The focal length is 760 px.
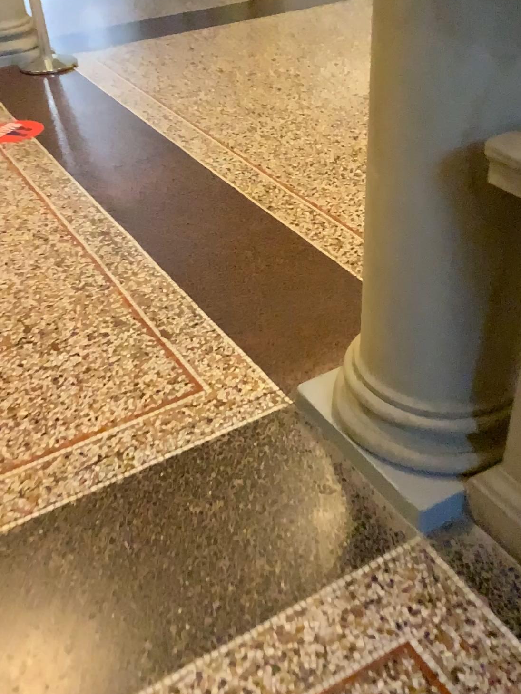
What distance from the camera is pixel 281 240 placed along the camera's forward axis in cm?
282

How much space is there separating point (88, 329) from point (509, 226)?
4.66 feet

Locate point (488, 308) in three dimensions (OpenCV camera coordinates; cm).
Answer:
(47, -8, 156)

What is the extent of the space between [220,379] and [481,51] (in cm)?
121

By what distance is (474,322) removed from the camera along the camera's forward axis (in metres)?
1.56

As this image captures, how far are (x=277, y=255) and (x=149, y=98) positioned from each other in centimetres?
195

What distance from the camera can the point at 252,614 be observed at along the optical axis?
1568mm

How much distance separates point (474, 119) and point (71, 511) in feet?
4.10

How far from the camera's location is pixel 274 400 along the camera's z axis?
2083 mm

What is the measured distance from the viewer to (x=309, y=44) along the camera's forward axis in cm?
479

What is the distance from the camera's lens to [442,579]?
1.60 m

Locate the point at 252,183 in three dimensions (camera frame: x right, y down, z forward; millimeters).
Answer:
(-32, -700, 3231)

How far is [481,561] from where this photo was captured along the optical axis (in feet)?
5.37

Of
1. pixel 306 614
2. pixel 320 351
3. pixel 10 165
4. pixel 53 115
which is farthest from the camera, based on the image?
pixel 53 115

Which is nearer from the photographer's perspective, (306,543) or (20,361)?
(306,543)

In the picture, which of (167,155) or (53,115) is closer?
(167,155)

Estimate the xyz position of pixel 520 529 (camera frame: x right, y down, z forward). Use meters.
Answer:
(0.54, 0.38, 1.57)

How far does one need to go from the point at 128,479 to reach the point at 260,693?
2.13 feet

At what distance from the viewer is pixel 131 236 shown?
9.53ft

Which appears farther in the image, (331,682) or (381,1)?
(331,682)

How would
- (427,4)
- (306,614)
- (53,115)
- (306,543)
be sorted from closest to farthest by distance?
(427,4)
(306,614)
(306,543)
(53,115)

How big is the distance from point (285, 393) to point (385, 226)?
2.38 ft

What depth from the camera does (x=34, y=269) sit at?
2.75m
